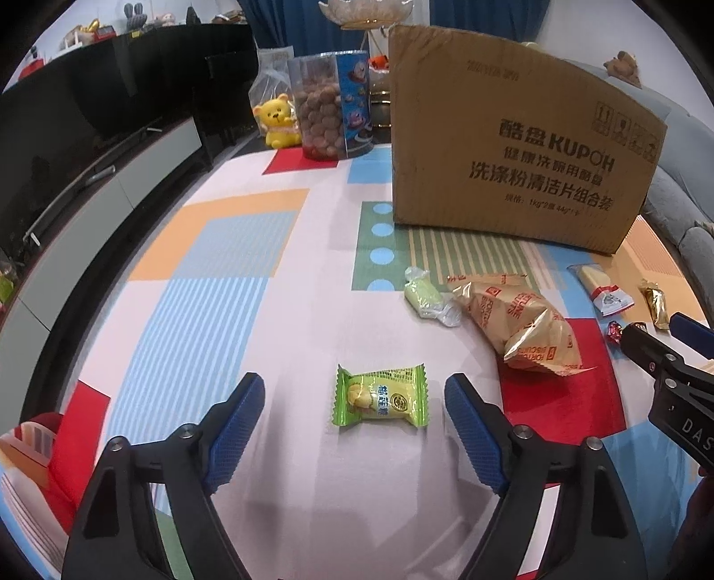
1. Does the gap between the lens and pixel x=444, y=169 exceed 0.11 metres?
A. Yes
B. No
A
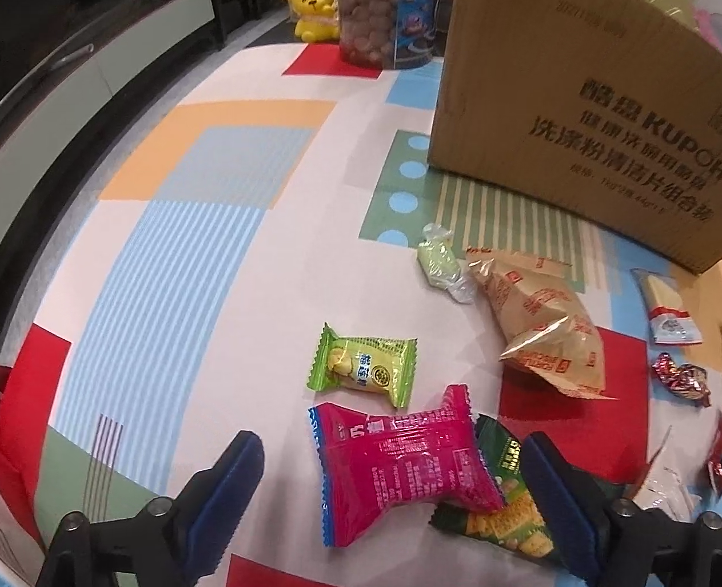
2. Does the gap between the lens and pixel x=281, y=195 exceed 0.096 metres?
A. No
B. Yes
B
